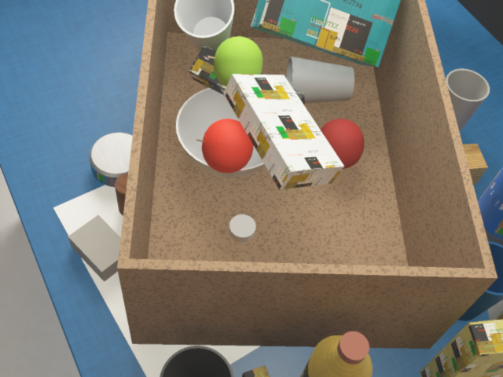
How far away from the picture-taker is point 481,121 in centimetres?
108.8

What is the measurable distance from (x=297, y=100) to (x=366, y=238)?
0.233 meters

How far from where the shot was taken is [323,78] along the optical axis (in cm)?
101.0

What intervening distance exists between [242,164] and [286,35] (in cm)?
21.6

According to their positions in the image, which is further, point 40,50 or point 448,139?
point 40,50

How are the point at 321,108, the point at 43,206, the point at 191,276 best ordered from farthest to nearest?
1. the point at 321,108
2. the point at 43,206
3. the point at 191,276

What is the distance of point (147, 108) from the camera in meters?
0.778

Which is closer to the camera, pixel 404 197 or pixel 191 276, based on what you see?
pixel 191 276

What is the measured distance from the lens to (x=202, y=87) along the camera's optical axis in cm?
106.7

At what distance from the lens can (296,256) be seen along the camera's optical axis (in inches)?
35.41

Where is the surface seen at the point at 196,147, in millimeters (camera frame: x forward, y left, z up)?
(980, 86, 65)

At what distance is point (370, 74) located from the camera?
1.122 metres

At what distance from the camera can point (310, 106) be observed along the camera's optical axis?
3.495 feet

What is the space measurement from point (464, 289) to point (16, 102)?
749 mm

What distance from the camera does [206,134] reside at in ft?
2.820

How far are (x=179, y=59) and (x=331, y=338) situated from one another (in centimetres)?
61.4

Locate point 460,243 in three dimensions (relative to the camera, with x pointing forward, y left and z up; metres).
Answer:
(0.729, -0.247, -0.065)
